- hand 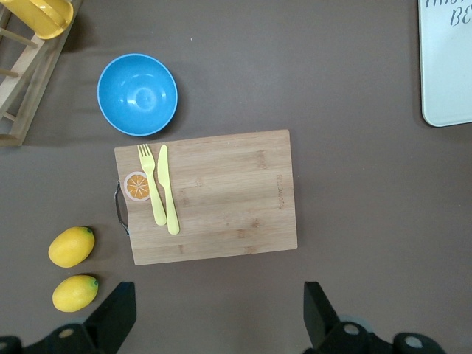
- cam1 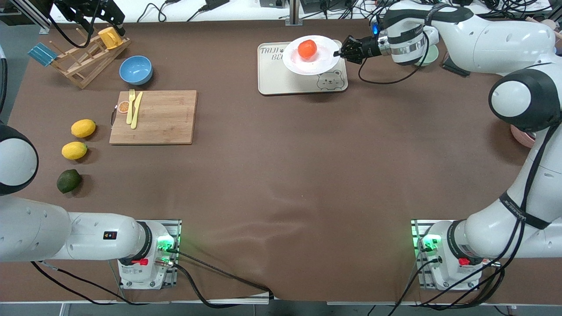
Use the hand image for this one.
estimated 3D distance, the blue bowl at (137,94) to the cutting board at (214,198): 238mm
